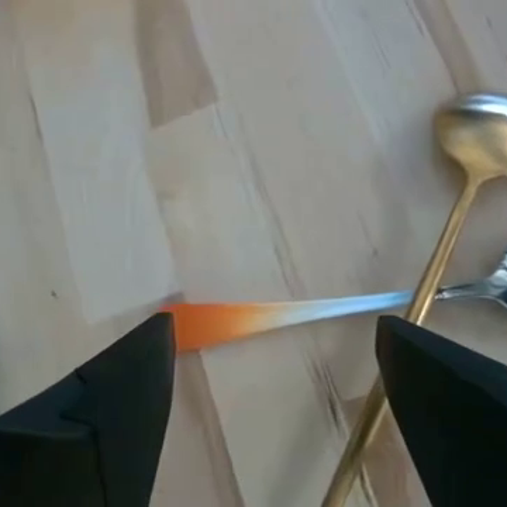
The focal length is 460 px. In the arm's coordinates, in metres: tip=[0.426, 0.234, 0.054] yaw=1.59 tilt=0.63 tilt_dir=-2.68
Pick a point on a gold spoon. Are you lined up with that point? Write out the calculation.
Gold spoon: at (493, 131)
Spot straight below the gripper: (320, 336)
Offset right in the image ≈ 0.061 m
Offset up in the image ≈ 0.067 m
Image right, in the arm's axes = (cos(yaw), sin(yaw)) = (cos(1.59), sin(1.59)) = (-0.019, 1.000)
Image up, in the arm's axes = (-sin(yaw), cos(yaw)) = (-1.000, -0.019)
Move = offset right · image right + offset up · image up = 0.061 · (-0.019, 1.000) + 0.067 · (-1.000, -0.019) = (-0.068, 0.060) m
New position = tip + move = (0.426, 0.234) + (-0.068, 0.060) = (0.358, 0.294) m
Length of the move = √((-0.068)² + 0.060²) = 0.091 m
Lined up (within 0.02 m)? 0.091 ≥ 0.02, so no
